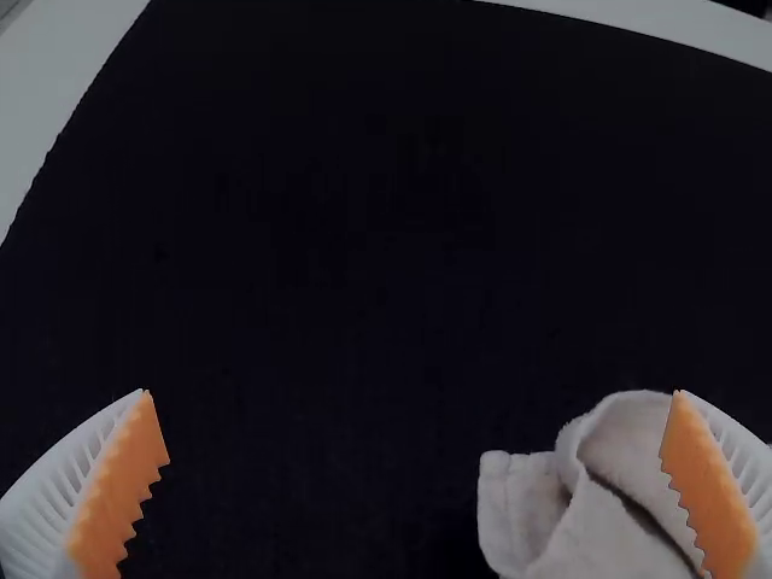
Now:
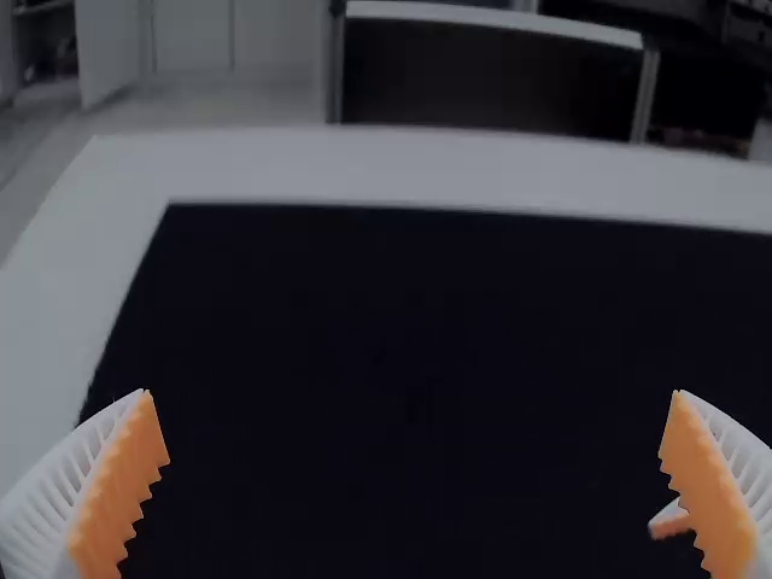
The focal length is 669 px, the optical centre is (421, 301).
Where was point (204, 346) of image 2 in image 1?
[181, 112]
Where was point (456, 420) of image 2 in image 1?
[464, 196]
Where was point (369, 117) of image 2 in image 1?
out of view
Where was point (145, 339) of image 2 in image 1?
[116, 108]
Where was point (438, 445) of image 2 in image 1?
[442, 221]
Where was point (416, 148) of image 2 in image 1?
out of view
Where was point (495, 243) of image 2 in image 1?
[510, 30]
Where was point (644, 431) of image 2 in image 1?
[675, 236]
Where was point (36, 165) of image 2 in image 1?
out of view
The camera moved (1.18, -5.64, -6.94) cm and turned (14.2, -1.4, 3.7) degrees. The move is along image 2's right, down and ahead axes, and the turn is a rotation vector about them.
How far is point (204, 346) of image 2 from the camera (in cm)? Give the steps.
Same point in image 1: (181, 112)
Lens distortion: too large to triangulate
Estimated depth: about 57.1 cm
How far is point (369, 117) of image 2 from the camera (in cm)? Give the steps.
Same point in image 1: out of view, so can't triangulate
Estimated depth: about 156.9 cm
